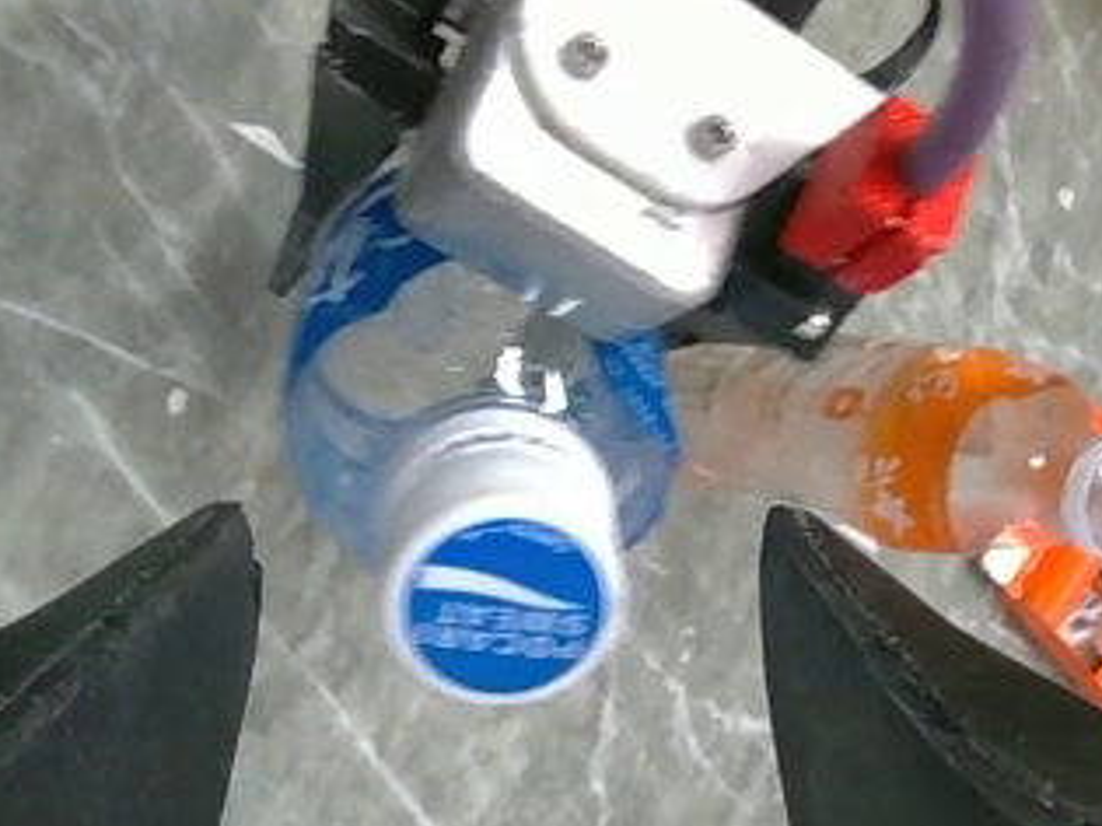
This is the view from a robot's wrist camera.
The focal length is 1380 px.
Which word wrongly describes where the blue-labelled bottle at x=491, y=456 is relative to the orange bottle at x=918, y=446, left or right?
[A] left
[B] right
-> B
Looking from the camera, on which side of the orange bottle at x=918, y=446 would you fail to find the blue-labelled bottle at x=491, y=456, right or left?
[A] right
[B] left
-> A
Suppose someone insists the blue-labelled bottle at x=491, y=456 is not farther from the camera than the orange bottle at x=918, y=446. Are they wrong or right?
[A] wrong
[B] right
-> B
